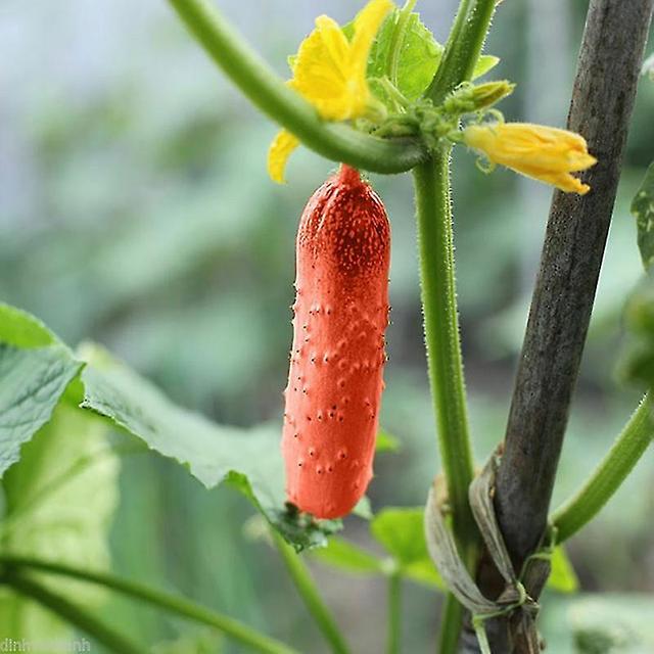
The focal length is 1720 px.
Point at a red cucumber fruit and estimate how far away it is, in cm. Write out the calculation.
Position in the image: (337, 345)
Edges: (325, 517), (349, 168)
Apparent size = sqrt((349 - 325)^2 + (517 - 168)^2) = 350 px
Physical size ≈ 10.0 cm
Depth = focal length * physical size / apparent size = 1720 * 10.0 / 350 = 49.1 cm
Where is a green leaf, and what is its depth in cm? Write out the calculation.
Position in the image: (199, 444)
Edges: (81, 354), (332, 531)
Apparent size = sqrt((332 - 81)^2 + (531 - 354)^2) = 307 px
Physical size ≈ 10.3 cm
Depth = focal length * physical size / apparent size = 1720 * 10.3 / 307 = 57.7 cm
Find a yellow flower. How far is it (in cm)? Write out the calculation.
Position in the image: (534, 151)
Edges: (464, 130), (590, 167)
Apparent size = sqrt((590 - 464)^2 + (167 - 130)^2) = 131 px
Physical size ≈ 3.4 cm
Depth = focal length * physical size / apparent size = 1720 * 3.4 / 131 = 44.6 cm
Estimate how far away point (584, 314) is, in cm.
48.3
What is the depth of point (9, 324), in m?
0.59
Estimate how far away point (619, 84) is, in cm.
46.5
